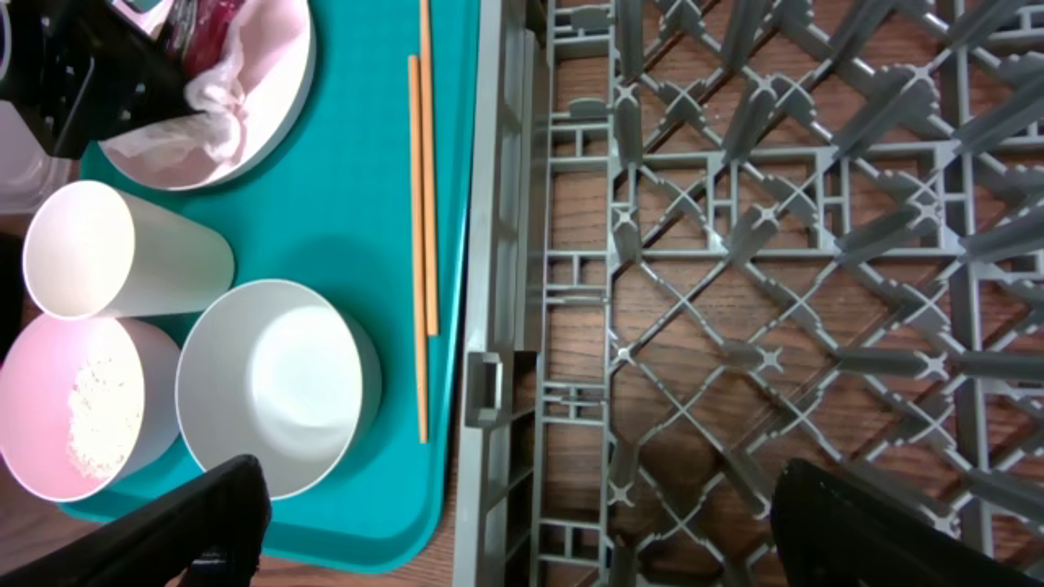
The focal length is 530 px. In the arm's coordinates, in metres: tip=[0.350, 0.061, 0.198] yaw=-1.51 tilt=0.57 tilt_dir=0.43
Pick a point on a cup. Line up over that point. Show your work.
Cup: pixel (121, 260)
Spot straight below the gripper: (598, 392)
Offset right in the image ≈ -0.242 m
Offset up in the image ≈ 0.067 m
Image right, in the arm's axes = (cos(yaw), sin(yaw)) = (cos(-1.51), sin(-1.51)) = (0.061, -0.998)
Image up, in the arm's axes = (-sin(yaw), cos(yaw)) = (0.998, 0.061)
Move = offset right × image right + offset up × image up = -0.242 × (0.061, -0.998) + 0.067 × (0.998, 0.061) = (0.052, 0.246) m
Target = tip + move = (0.350, 0.061) + (0.052, 0.246) = (0.402, 0.307) m
Length of the move = √(0.052² + 0.246²) = 0.251 m
Already lined up (within 0.02 m)? 0.251 ≥ 0.02, so no
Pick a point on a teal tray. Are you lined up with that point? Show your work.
Teal tray: pixel (310, 217)
Spot straight below the gripper: (598, 392)
Offset right in the image ≈ -0.188 m
Offset up in the image ≈ 0.107 m
Image right, in the arm's axes = (cos(yaw), sin(yaw)) = (cos(-1.51), sin(-1.51)) = (0.061, -0.998)
Image up, in the arm's axes = (-sin(yaw), cos(yaw)) = (0.998, 0.061)
Move = offset right × image right + offset up × image up = -0.188 × (0.061, -0.998) + 0.107 × (0.998, 0.061) = (0.095, 0.194) m
Target = tip + move = (0.350, 0.061) + (0.095, 0.194) = (0.445, 0.255) m
Length of the move = √(0.095² + 0.194²) = 0.216 m
Lined up (within 0.02 m)? 0.216 ≥ 0.02, so no
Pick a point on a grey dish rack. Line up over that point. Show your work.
Grey dish rack: pixel (987, 33)
Spot straight below the gripper: (598, 392)
Offset right in the image ≈ 0.181 m
Offset up in the image ≈ 0.170 m
Image right, in the arm's axes = (cos(yaw), sin(yaw)) = (cos(-1.51), sin(-1.51)) = (0.061, -0.998)
Image up, in the arm's axes = (-sin(yaw), cos(yaw)) = (0.998, 0.061)
Move = offset right × image right + offset up × image up = 0.181 × (0.061, -0.998) + 0.170 × (0.998, 0.061) = (0.181, -0.170) m
Target = tip + move = (0.350, 0.061) + (0.181, -0.170) = (0.531, -0.109) m
Length of the move = √(0.181² + (-0.170)²) = 0.248 m
Already lined up (within 0.02 m)? 0.248 ≥ 0.02, so no
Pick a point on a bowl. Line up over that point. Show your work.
Bowl: pixel (281, 366)
Spot straight below the gripper: (598, 392)
Offset right in the image ≈ -0.199 m
Offset up in the image ≈ 0.009 m
Image right, in the arm's axes = (cos(yaw), sin(yaw)) = (cos(-1.51), sin(-1.51)) = (0.061, -0.998)
Image up, in the arm's axes = (-sin(yaw), cos(yaw)) = (0.998, 0.061)
Move = offset right × image right + offset up × image up = -0.199 × (0.061, -0.998) + 0.009 × (0.998, 0.061) = (-0.003, 0.199) m
Target = tip + move = (0.350, 0.061) + (-0.003, 0.199) = (0.347, 0.260) m
Length of the move = √((-0.003)² + 0.199²) = 0.199 m
Already lined up (within 0.02 m)? 0.199 ≥ 0.02, so no
